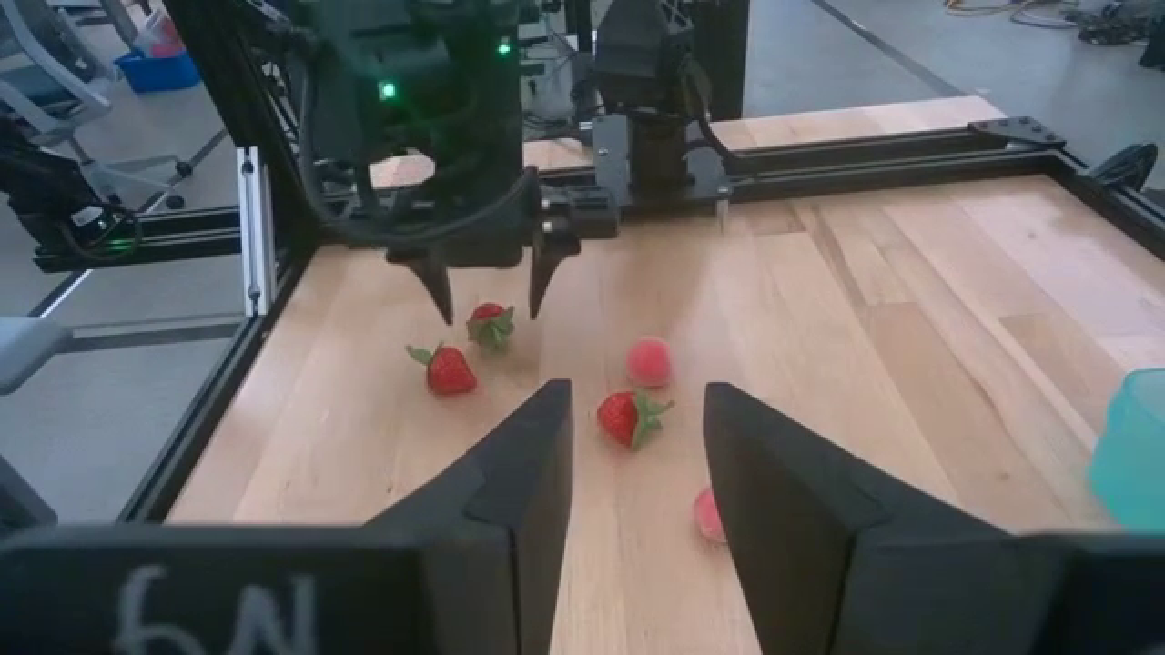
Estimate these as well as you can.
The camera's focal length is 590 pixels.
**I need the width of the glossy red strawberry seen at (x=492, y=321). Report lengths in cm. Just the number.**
3.2

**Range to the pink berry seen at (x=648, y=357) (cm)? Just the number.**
39.8

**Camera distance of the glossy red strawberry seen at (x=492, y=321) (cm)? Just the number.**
43.7

